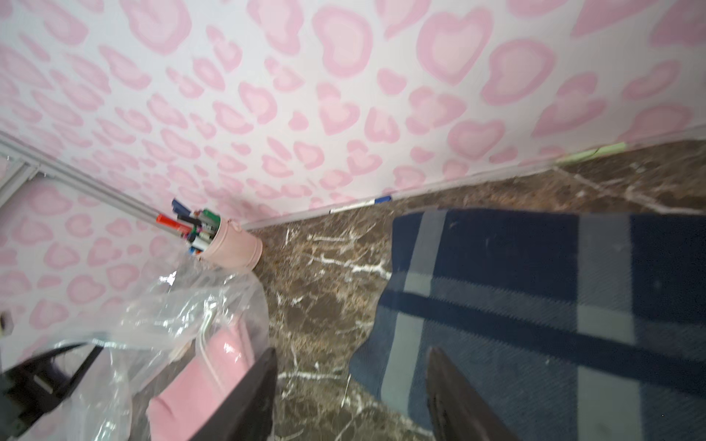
With the gripper as reference, the blue waffle-textured blanket at (560, 305) sits to the right.
The z-distance from the camera to the blue waffle-textured blanket at (560, 305) is 202 mm.
